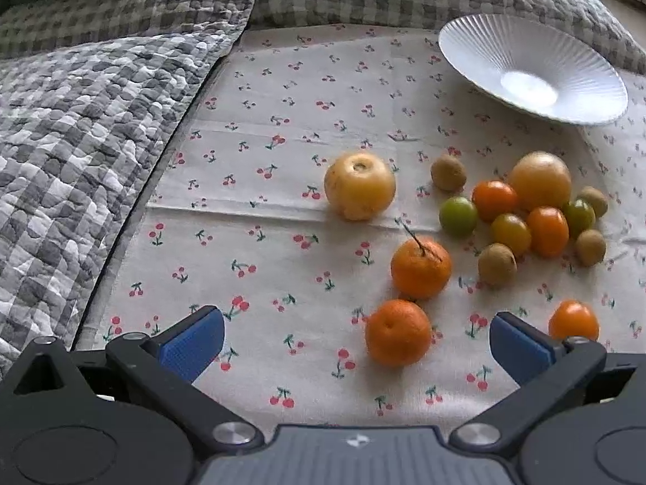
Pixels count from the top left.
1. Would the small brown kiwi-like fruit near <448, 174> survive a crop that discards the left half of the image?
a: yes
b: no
a: yes
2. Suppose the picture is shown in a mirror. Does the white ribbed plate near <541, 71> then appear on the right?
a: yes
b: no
b: no
